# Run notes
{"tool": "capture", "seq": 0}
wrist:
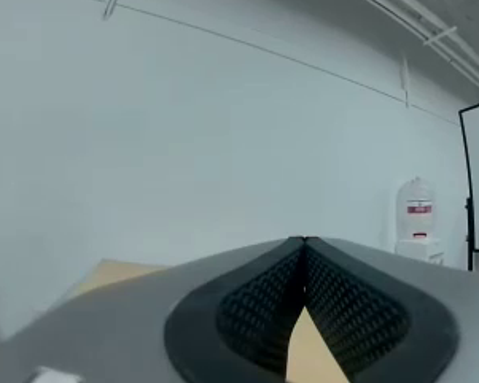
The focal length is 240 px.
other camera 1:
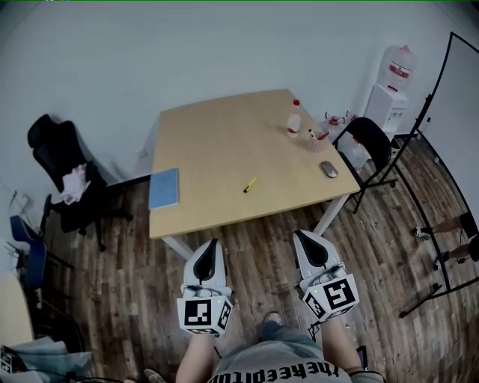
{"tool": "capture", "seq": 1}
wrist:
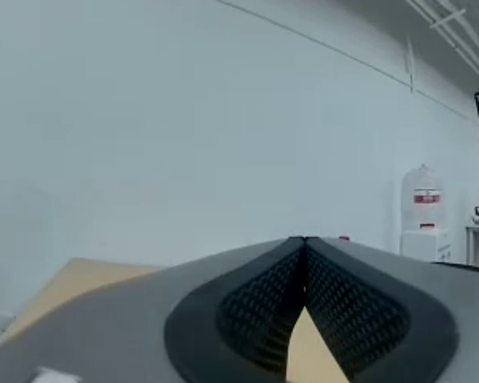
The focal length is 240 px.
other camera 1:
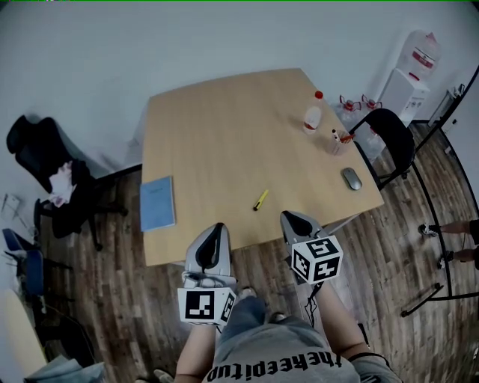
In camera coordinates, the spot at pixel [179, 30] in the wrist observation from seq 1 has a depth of 99 cm.
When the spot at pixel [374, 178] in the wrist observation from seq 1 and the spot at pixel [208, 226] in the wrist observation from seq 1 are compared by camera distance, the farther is the spot at pixel [374, 178] in the wrist observation from seq 1.
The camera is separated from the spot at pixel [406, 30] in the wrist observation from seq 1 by 163 cm.
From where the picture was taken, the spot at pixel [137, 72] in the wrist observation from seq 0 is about 116 cm away.
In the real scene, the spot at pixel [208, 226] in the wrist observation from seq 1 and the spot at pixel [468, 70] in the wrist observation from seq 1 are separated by 423 cm, point to point.
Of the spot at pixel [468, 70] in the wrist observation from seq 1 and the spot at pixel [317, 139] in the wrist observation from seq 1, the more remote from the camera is the spot at pixel [468, 70] in the wrist observation from seq 1.
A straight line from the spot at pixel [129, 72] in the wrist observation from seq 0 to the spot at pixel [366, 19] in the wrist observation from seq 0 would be 212 cm long.
